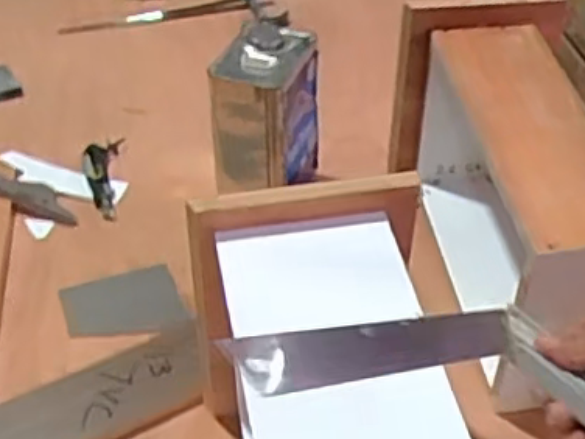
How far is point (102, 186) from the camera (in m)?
1.332
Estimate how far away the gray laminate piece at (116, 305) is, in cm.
115.8
